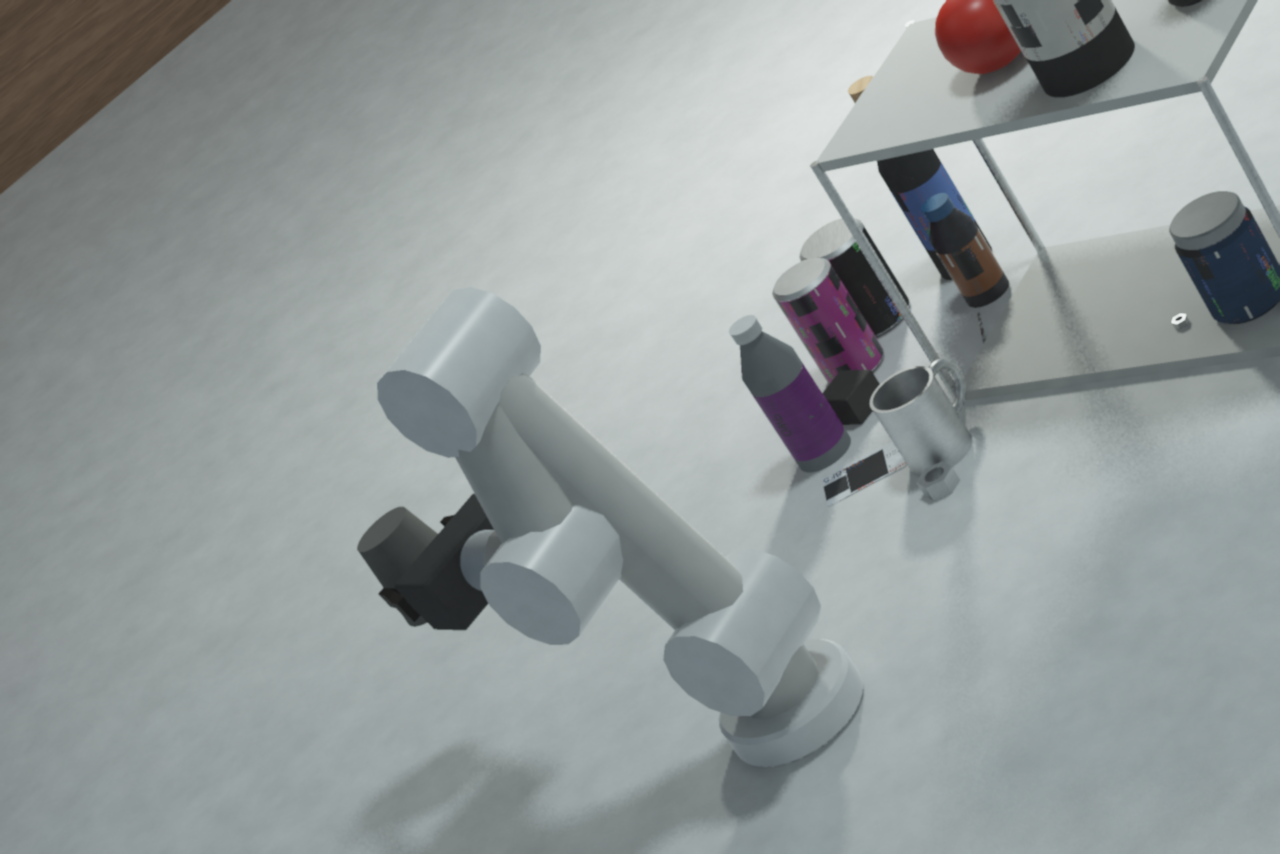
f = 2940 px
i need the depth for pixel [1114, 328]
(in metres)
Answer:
2.77 m.
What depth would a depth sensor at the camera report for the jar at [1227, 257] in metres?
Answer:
2.61 m.
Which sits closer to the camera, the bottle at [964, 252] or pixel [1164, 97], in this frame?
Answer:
Pixel [1164, 97].
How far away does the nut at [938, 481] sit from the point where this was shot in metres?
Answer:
2.71 m.
